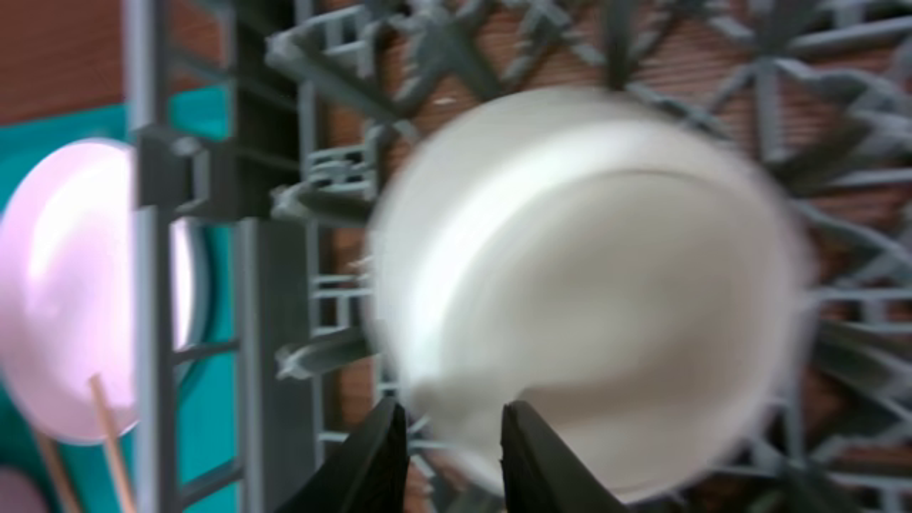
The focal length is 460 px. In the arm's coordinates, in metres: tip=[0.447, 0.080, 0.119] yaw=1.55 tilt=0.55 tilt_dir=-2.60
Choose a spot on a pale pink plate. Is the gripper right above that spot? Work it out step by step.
Pale pink plate: pixel (67, 215)
Where the gripper would land: (462, 413)
Offset right in the picture ≈ -0.319 m
Offset up in the picture ≈ 0.066 m
Picture right, in the arm's axes = (cos(yaw), sin(yaw)) = (cos(1.55), sin(1.55)) = (0.021, 1.000)
Picture up, in the arm's axes = (-sin(yaw), cos(yaw)) = (-1.000, 0.021)
Move = offset right · picture right + offset up · picture up = -0.319 · (0.021, 1.000) + 0.066 · (-1.000, 0.021) = (-0.073, -0.318) m
Target = tip + move = (0.447, 0.080) + (-0.073, -0.318) = (0.374, -0.238) m
Length of the move = √((-0.073)² + (-0.318)²) = 0.326 m
Lined up (within 0.02 m)? 0.326 ≥ 0.02, so no
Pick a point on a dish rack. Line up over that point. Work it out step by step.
Dish rack: pixel (299, 64)
Where the gripper would land: (462, 413)
Offset right in the picture ≈ -0.066 m
Offset up in the picture ≈ 0.100 m
Picture right, in the arm's axes = (cos(yaw), sin(yaw)) = (cos(1.55), sin(1.55)) = (0.021, 1.000)
Picture up, in the arm's axes = (-sin(yaw), cos(yaw)) = (-1.000, 0.021)
Move = offset right · picture right + offset up · picture up = -0.066 · (0.021, 1.000) + 0.100 · (-1.000, 0.021) = (-0.101, -0.064) m
Target = tip + move = (0.447, 0.080) + (-0.101, -0.064) = (0.346, 0.016) m
Length of the move = √((-0.101)² + (-0.064)²) = 0.120 m
Lined up already (within 0.02 m)? 0.120 ≥ 0.02, so no
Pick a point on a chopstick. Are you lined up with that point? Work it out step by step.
Chopstick: pixel (111, 443)
Where the gripper would land: (462, 413)
Offset right in the picture ≈ -0.236 m
Offset up in the picture ≈ -0.069 m
Picture right, in the arm's axes = (cos(yaw), sin(yaw)) = (cos(1.55), sin(1.55)) = (0.021, 1.000)
Picture up, in the arm's axes = (-sin(yaw), cos(yaw)) = (-1.000, 0.021)
Move = offset right · picture right + offset up · picture up = -0.236 · (0.021, 1.000) + (-0.069) · (-1.000, 0.021) = (0.064, -0.237) m
Target = tip + move = (0.447, 0.080) + (0.064, -0.237) = (0.511, -0.157) m
Length of the move = √(0.064² + (-0.237)²) = 0.245 m
Lined up (within 0.02 m)? 0.245 ≥ 0.02, so no
